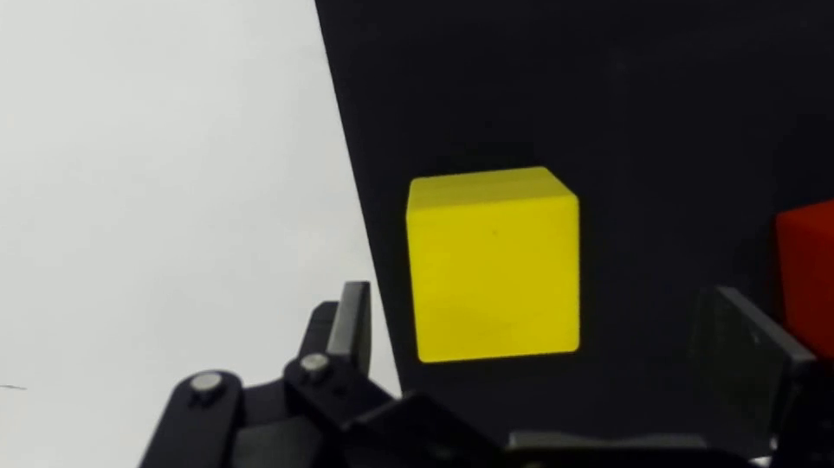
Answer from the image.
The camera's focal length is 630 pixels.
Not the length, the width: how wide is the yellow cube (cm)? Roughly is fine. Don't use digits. Five centimetres
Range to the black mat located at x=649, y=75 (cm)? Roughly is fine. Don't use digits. Twenty-two centimetres
